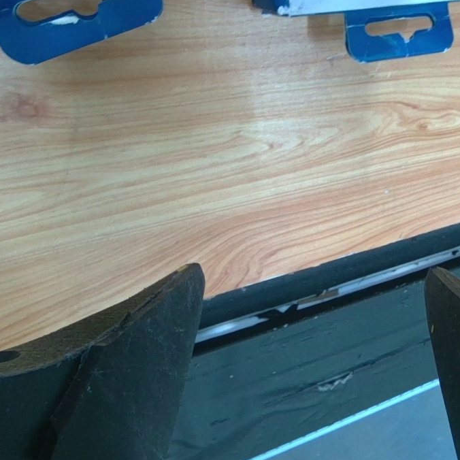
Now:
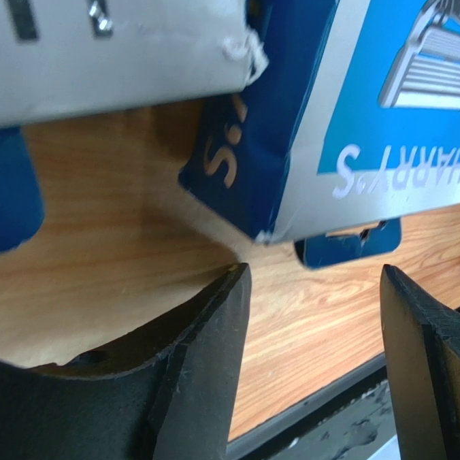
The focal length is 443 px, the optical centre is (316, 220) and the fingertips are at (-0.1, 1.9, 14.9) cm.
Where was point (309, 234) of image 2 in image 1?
[324, 11]
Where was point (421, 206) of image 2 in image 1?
out of view
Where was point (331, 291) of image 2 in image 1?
[429, 118]
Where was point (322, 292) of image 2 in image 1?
[420, 118]
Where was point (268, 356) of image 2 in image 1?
[379, 173]
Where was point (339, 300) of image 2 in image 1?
[443, 130]
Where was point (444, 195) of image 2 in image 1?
out of view
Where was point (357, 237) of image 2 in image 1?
[401, 34]
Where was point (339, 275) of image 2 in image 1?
[434, 103]
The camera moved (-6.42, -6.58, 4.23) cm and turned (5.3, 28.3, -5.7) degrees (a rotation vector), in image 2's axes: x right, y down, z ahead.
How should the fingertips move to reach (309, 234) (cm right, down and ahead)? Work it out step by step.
In image 1: (324, 11)
Lens distortion: small
Without the rotation = (324, 11) rotated by (-5.3, -28.3, 5.7) degrees = (114, 31)
Disparity in y = 31 - 234 = -203 px
Pixels from centre = 31 - 220 = -189 px
Depth = (focal length * move down - pixels from centre * move ahead) / disparity = (443 * (-6.58) - (-189) * 4.23) / (-203) = (-2914.94 - (-799.47)) / (-203) = -2115.47 / (-203) = 10.4 cm
Right of the camera = (x - centre x) * depth / focal length = (309 - 316) * 10.4 / 443 = -0.2 cm
Down from the camera = (y - centre y) * depth / focal length = (234 - 220) * 10.4 / 443 = 0.3 cm
From the fingertips = (right, down, depth) - fingertips = (-0.2, 0.3, 10.4) - (-0.1, 1.9, 14.9) = (-0.1, -1.6, -4.5) cm
Between the fingers? no
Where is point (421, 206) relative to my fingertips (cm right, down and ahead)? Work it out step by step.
In image 1: out of view, so can't triangulate
Depth: about 14.1 cm
Right of the camera = (x - centre x) * depth / focal length = (421 - 316) * 14.1 / 443 = 3.3 cm
Down from the camera = (y - centre y) * depth / focal length = (206 - 220) * 14.1 / 443 = -0.4 cm
From the fingertips = (right, down, depth) - fingertips = (3.3, -0.4, 14.1) - (-0.1, 1.9, 14.9) = (3.4, -2.3, -0.8) cm
Between the fingers? no
